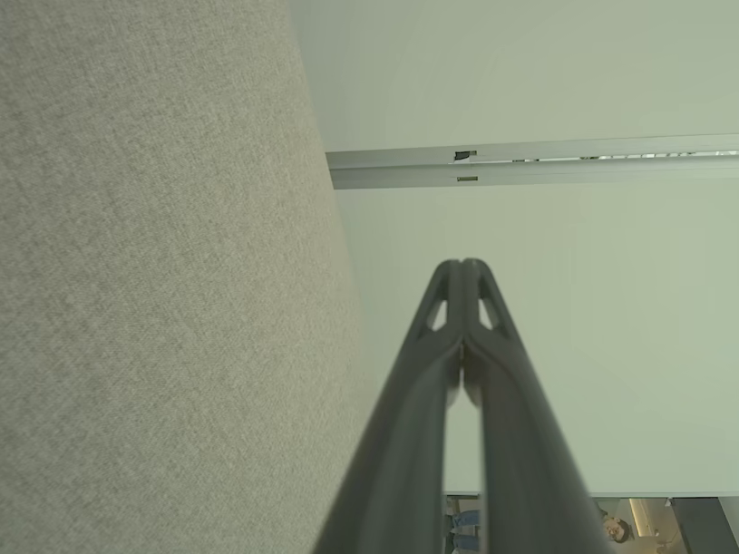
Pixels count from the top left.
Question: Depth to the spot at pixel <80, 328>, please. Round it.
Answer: 18 cm

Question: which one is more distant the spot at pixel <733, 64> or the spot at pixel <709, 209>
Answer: the spot at pixel <709, 209>

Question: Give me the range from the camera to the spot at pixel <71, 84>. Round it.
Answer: 17 cm

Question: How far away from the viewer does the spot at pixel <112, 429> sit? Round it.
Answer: 19 cm

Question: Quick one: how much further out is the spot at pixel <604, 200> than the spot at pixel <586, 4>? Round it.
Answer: 14 cm

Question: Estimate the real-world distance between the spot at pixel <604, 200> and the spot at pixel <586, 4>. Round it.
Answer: 29 cm

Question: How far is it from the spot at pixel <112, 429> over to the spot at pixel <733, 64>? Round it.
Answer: 75 cm

